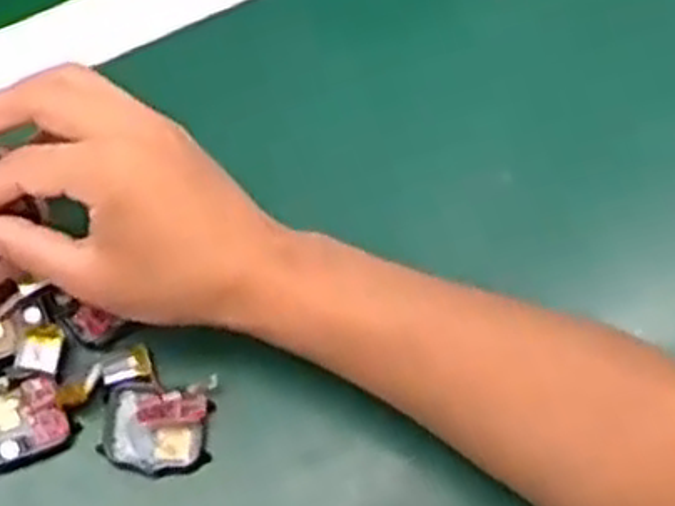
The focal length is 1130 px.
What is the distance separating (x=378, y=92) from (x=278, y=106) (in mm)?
54

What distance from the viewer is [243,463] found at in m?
0.492

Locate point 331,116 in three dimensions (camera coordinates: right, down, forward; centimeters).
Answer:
(-0.3, -7.4, 61.1)

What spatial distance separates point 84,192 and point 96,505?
0.461 feet

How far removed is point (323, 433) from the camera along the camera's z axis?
0.499 meters

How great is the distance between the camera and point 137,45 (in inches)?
23.55

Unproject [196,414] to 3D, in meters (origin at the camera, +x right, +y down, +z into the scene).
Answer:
(-0.060, 0.069, 0.481)

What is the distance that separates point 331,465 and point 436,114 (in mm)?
208

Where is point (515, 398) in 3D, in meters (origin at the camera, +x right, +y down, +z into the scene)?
(0.068, 0.055, 0.434)

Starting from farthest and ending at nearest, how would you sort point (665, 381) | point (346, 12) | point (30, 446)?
point (346, 12), point (30, 446), point (665, 381)

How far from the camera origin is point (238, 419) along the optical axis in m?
0.496

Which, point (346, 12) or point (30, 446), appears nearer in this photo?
point (30, 446)

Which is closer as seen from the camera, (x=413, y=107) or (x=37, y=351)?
(x=37, y=351)

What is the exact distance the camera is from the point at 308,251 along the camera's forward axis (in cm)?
45.9

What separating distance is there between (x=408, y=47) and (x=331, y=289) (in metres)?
0.199

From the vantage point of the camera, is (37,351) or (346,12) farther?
(346,12)

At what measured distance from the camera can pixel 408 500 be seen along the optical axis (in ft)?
1.617

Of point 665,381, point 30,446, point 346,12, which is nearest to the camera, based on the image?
point 665,381

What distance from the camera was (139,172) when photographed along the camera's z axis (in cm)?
43.2

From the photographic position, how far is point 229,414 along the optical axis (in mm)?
497

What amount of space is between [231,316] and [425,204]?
0.649 ft

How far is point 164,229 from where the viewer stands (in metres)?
0.433

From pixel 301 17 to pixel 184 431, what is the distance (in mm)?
235
